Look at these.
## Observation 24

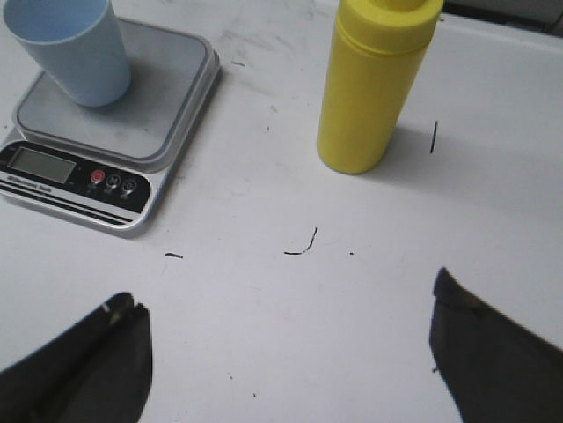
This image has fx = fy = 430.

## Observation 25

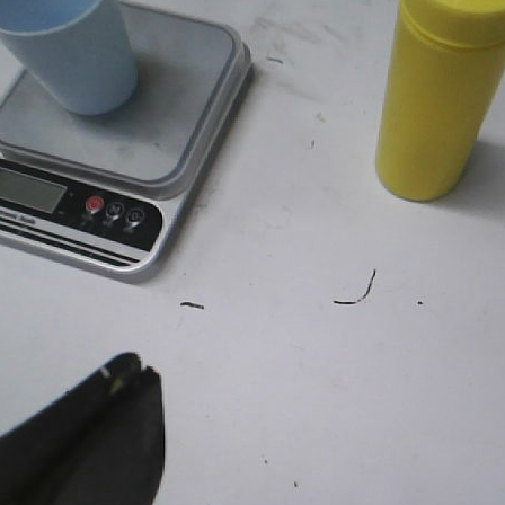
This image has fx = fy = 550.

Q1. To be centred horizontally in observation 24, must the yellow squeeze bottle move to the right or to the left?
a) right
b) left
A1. b

